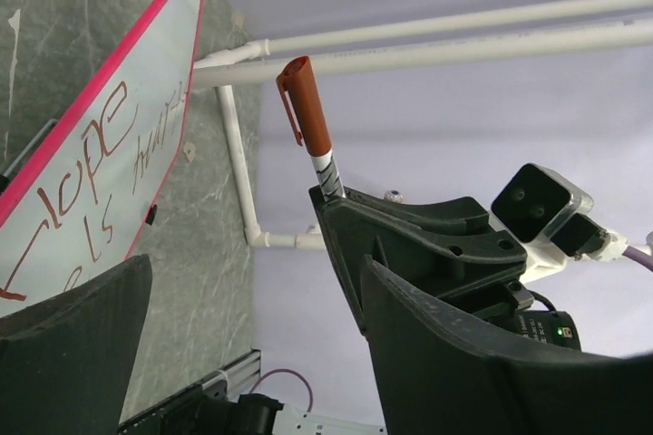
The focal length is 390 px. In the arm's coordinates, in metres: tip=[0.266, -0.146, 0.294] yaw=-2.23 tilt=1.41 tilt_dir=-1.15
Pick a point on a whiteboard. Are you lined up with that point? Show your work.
Whiteboard: at (57, 230)
Going straight down, the gripper lands at: (15, 267)
Error right in the picture ≈ 0.031 m
Error up in the picture ≈ 0.023 m
Picture right, in the arm's axes = (cos(yaw), sin(yaw)) = (cos(-2.23), sin(-2.23)) = (-0.612, -0.790)
Picture up, in the arm's axes = (-sin(yaw), cos(yaw)) = (0.790, -0.612)
Move = error right × picture right + error up × picture up = 0.031 × (-0.612, -0.790) + 0.023 × (0.790, -0.612) = (-0.001, -0.039) m
Goal = tip + move = (0.266, -0.146) + (-0.001, -0.039) = (0.265, -0.185) m
Length of the move = √((-0.001)² + (-0.039)²) = 0.039 m
Lined up (within 0.02 m)? 0.039 ≥ 0.02, so no
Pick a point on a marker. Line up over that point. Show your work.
Marker: at (296, 81)
Going straight down, the gripper lands at: (15, 267)
Error right in the picture ≈ -0.011 m, ignoring height (the point only appears right of the landing spot because of the viewpoint)
Error up in the picture ≈ 0.067 m
Picture right, in the arm's axes = (cos(yaw), sin(yaw)) = (cos(-2.23), sin(-2.23)) = (-0.612, -0.790)
Picture up, in the arm's axes = (-sin(yaw), cos(yaw)) = (0.790, -0.612)
Move = error right × picture right + error up × picture up = -0.011 × (-0.612, -0.790) + 0.067 × (0.790, -0.612) = (0.060, -0.032) m
Goal = tip + move = (0.266, -0.146) + (0.060, -0.032) = (0.326, -0.178) m
Length of the move = √(0.060² + (-0.032)²) = 0.068 m
Already lined up (within 0.02 m)? 0.068 ≥ 0.02, so no
